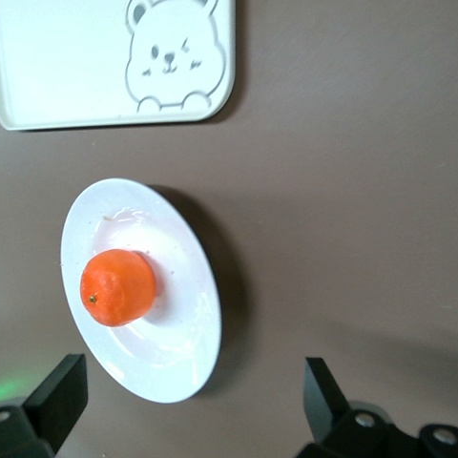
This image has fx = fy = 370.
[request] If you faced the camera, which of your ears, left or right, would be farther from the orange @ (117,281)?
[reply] Left.
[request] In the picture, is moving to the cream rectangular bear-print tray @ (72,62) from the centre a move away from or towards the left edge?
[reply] Towards.
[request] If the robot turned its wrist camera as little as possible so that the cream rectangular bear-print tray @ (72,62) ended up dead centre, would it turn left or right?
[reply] Left.
